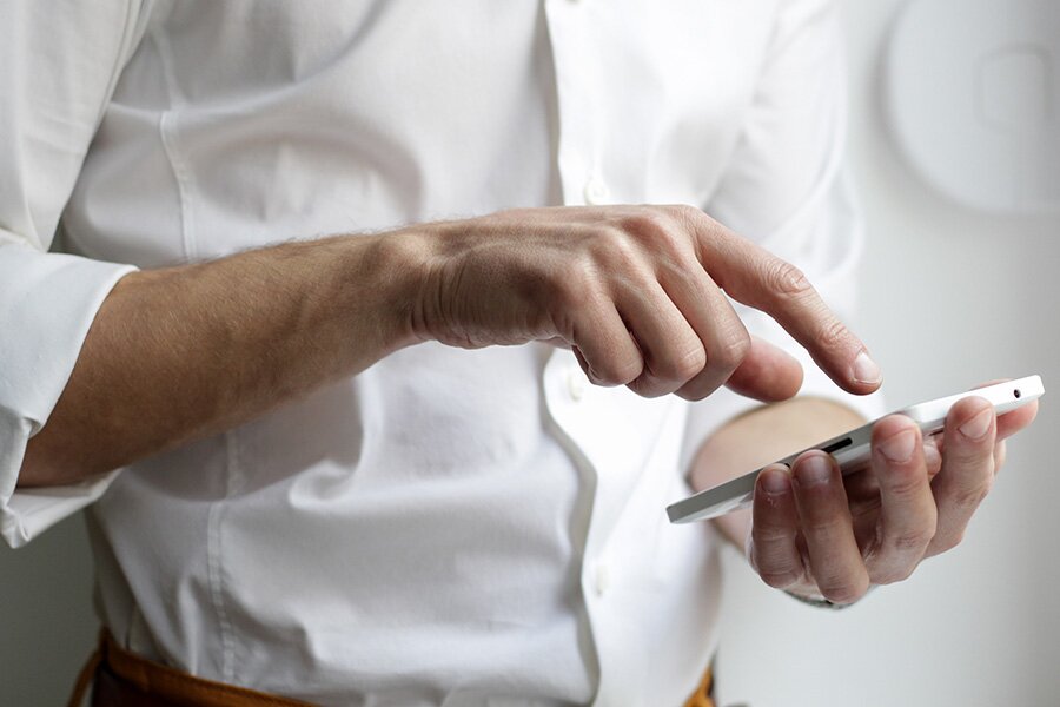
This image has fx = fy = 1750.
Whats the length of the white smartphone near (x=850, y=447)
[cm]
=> 13.2 centimeters.
